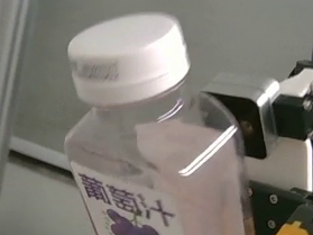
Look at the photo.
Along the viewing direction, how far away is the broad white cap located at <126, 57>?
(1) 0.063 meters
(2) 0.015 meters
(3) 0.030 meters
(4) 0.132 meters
4
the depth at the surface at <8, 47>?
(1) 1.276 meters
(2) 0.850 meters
2
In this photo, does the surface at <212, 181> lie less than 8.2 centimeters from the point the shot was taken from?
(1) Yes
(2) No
2
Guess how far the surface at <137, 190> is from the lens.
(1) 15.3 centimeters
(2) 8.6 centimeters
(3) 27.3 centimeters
1
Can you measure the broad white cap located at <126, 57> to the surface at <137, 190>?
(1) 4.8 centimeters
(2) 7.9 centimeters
1
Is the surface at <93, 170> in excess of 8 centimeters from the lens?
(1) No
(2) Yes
2
